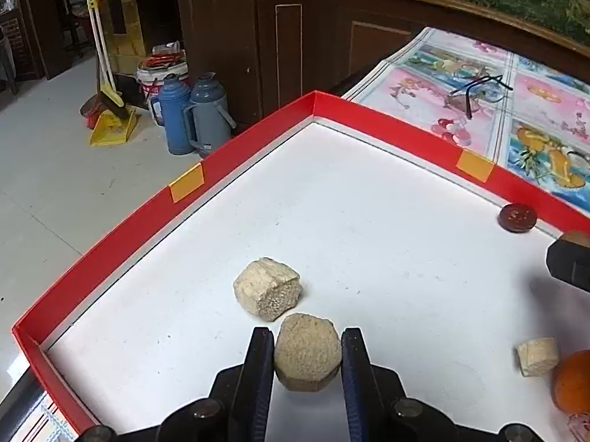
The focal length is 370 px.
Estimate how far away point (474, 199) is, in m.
0.24
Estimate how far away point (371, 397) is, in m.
0.08
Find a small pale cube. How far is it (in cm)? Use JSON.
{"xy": [539, 357], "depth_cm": 14.2}
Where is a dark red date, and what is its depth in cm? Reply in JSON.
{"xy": [517, 218], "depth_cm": 21.2}
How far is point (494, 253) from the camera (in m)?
0.21
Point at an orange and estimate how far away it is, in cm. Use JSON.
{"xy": [585, 381], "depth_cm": 12.4}
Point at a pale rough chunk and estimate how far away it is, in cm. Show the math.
Pixel: (267, 289)
Endpoints: (246, 312), (289, 267)
Span in the image = √((289 − 246)² + (312 − 267)²) = 62 px
True span ≈ 2.7 cm
Depth = focal length × true span / span in the image = 370 × 2.7 / 62 = 16.1 cm
